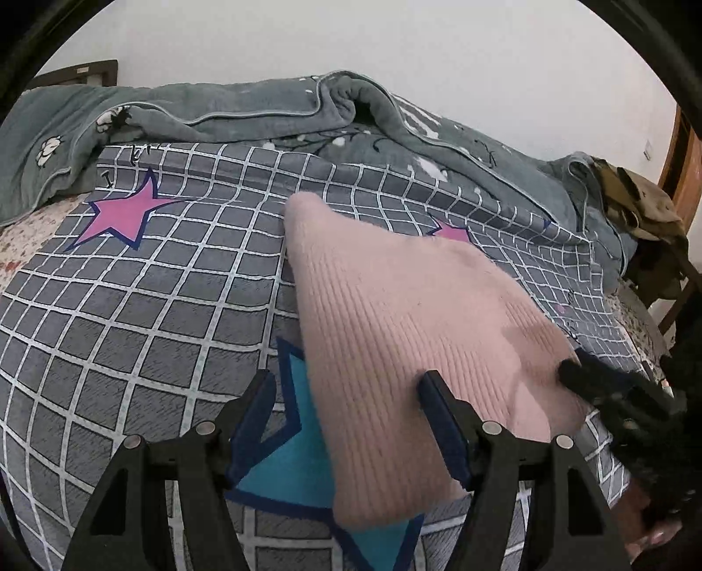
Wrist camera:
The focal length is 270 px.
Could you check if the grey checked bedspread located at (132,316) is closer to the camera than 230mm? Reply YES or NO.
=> YES
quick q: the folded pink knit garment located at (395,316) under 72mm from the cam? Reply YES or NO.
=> NO
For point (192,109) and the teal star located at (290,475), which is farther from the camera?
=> point (192,109)
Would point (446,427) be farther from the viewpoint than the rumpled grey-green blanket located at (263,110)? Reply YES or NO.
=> NO
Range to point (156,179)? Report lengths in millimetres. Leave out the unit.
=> 292
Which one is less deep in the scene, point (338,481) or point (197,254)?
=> point (338,481)
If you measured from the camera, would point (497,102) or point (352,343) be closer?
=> point (352,343)
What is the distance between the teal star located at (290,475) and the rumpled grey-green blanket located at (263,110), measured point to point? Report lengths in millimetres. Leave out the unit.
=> 468
